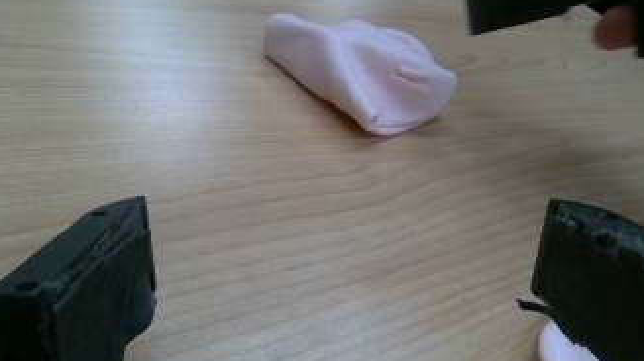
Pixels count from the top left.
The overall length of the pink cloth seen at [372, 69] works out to 8.9 cm.
